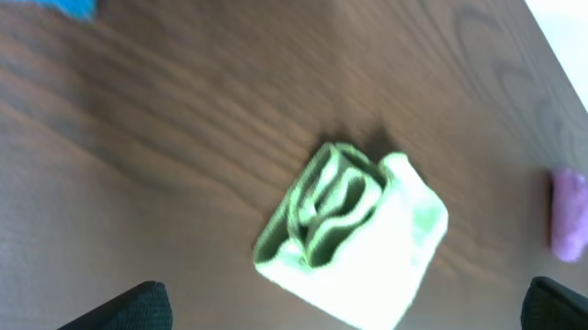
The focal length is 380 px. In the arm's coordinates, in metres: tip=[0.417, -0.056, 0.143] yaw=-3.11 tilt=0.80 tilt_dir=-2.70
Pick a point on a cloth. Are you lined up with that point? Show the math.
Cloth: pixel (355, 231)
Going straight down, the gripper lands at: (145, 190)
Gap right in the picture ≈ 0.109 m
Gap up in the picture ≈ -0.034 m
Picture right, in the arm's axes = (cos(yaw), sin(yaw)) = (cos(-3.11), sin(-3.11)) = (-1.000, -0.032)
Picture up, in the arm's axes = (-sin(yaw), cos(yaw)) = (0.032, -1.000)
Move = gap right × picture right + gap up × picture up = 0.109 × (-1.000, -0.032) + (-0.034) × (0.032, -1.000) = (-0.110, 0.031) m
Target = tip + move = (0.417, -0.056) + (-0.110, 0.031) = (0.307, -0.025) m
Length of the move = √((-0.110)² + 0.031²) = 0.114 m
Lined up (within 0.02 m)? 0.114 ≥ 0.02, so no
